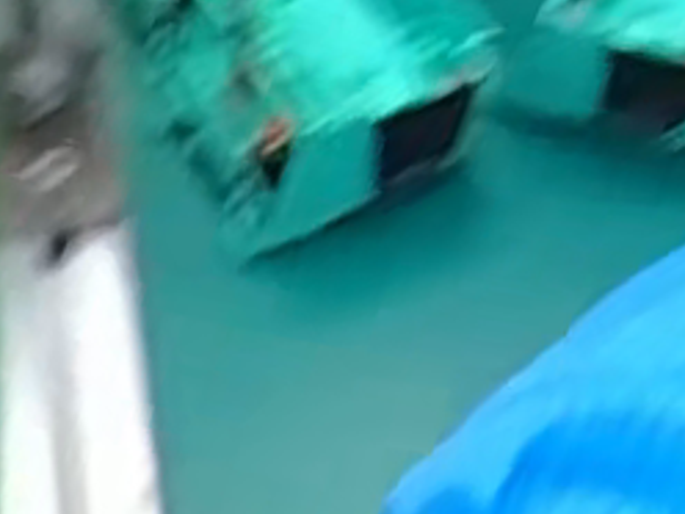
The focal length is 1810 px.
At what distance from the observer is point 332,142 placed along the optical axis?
1.530 ft

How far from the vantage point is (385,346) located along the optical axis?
1.615ft

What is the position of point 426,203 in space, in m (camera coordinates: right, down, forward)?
(0.023, -0.015, 0.498)

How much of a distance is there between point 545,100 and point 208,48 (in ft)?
0.31

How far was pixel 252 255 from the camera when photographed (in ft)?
1.59

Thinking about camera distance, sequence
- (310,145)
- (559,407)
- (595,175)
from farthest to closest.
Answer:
(595,175)
(310,145)
(559,407)

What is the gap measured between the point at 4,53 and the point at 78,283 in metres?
0.07

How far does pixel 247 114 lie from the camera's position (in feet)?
1.60

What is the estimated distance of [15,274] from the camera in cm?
48.4

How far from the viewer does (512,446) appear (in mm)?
360

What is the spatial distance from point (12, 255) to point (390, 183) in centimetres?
10.4

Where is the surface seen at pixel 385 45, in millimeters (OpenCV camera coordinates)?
(12, -57, 489)

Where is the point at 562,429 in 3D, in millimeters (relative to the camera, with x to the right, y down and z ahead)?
(43, 34, 361)

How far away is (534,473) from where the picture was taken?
0.36m

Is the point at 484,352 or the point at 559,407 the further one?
the point at 484,352

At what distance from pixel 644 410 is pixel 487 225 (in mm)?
148

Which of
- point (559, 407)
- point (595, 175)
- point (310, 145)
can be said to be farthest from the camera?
point (595, 175)

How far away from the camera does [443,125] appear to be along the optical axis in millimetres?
480

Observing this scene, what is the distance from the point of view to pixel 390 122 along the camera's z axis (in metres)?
0.47

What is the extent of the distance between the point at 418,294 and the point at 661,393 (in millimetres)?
142

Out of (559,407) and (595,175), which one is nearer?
(559,407)

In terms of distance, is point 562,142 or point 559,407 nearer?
point 559,407
